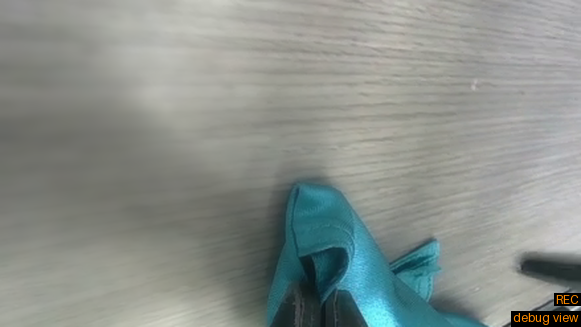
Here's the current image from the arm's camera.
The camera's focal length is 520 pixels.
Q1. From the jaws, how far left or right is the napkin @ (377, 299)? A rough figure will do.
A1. Right: 18 mm

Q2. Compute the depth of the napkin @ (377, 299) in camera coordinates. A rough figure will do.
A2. Around 169 mm

